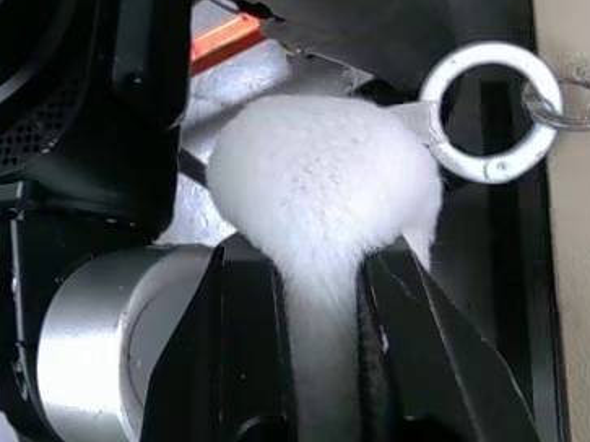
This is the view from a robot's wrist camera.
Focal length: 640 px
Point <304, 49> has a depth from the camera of 17.3 in.
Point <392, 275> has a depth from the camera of 3.0 in.
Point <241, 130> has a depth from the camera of 3.6 in.
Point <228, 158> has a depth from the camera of 3.5 in.
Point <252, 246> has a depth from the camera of 3.1 in.
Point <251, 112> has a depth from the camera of 3.7 in.
